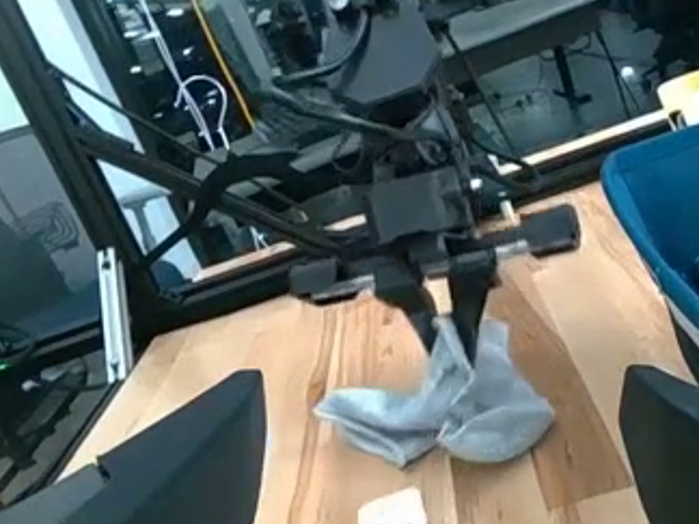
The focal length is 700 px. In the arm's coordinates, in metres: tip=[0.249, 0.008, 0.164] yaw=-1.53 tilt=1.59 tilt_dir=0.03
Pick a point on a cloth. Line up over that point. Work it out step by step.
Cloth: at (477, 412)
Spot straight below the gripper: below the image
Error right in the image ≈ -0.018 m
Error up in the image ≈ 0.256 m
Image right, in the arm's axes = (cos(yaw), sin(yaw)) = (cos(-1.53), sin(-1.53)) = (0.041, -0.999)
Image up, in the arm's axes = (-sin(yaw), cos(yaw)) = (0.999, 0.041)
Move = error right × image right + error up × image up = -0.018 × (0.041, -0.999) + 0.256 × (0.999, 0.041) = (0.255, 0.028) m
New position = tip + move = (0.249, 0.008) + (0.255, 0.028) = (0.504, 0.036) m
Length of the move = √(0.255² + 0.028²) = 0.257 m
Lined up before moving (within 0.02 m)? 0.257 ≥ 0.02, so no
